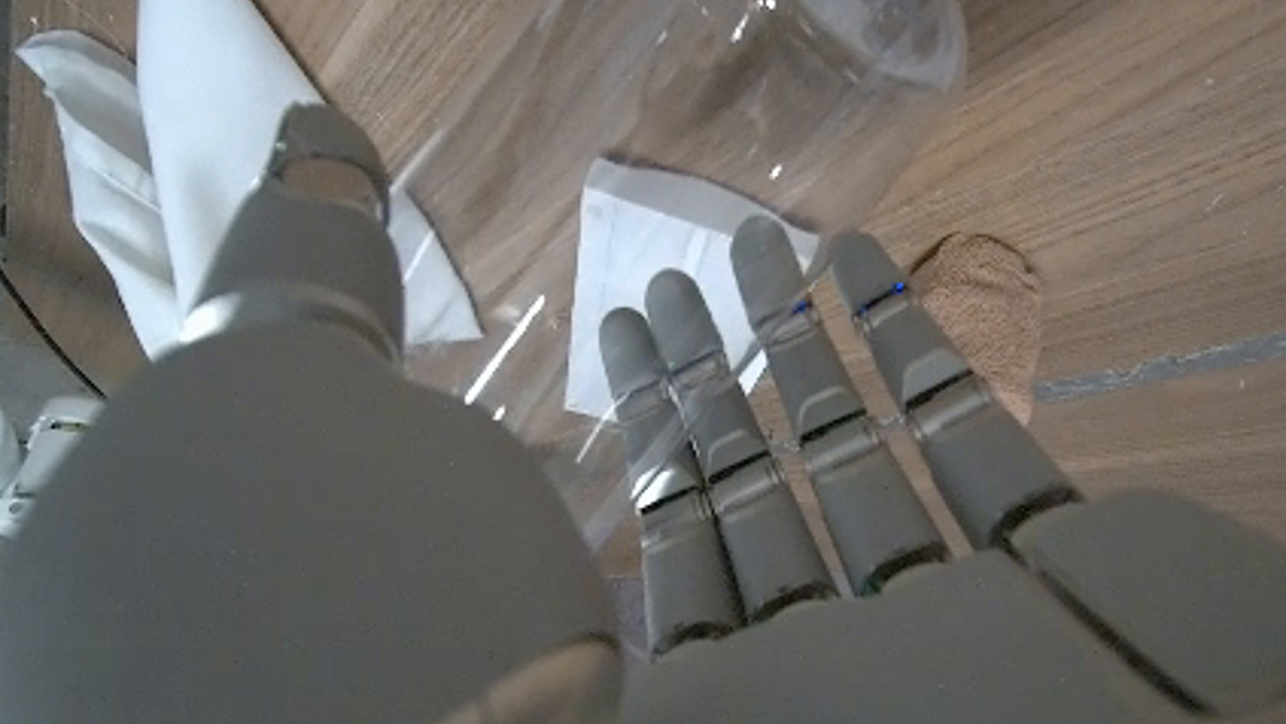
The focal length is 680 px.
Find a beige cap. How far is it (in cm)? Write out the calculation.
Position in the image: (983, 296)
Opposite edges: (940, 241), (1039, 361)
Size in pixels = sqrt((1039 - 940)^2 + (361 - 241)^2) = 156 px
Physical size: about 6.5 cm
Distance = focal length * physical size / size in pixels = 680 * 6.5 / 156 = 28.3 cm
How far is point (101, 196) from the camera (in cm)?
29.6
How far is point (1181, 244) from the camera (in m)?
0.285
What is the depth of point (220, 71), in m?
0.271
